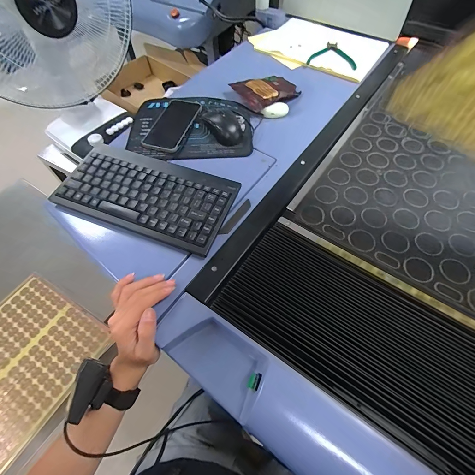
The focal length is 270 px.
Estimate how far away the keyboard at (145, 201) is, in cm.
45.8
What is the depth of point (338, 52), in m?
0.726
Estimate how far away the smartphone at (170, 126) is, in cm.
57.4
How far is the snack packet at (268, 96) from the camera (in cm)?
66.3
